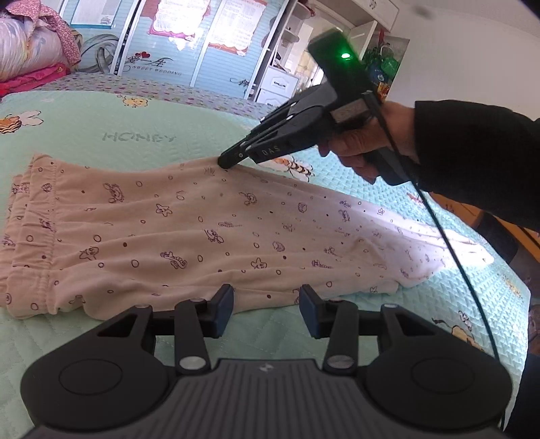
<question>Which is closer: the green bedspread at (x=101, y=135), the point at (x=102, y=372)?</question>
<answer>the point at (x=102, y=372)</answer>
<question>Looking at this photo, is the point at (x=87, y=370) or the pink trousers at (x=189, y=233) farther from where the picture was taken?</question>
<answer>the pink trousers at (x=189, y=233)</answer>
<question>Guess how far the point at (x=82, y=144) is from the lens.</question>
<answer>268 mm</answer>
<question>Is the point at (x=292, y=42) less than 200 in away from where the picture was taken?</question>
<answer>yes</answer>
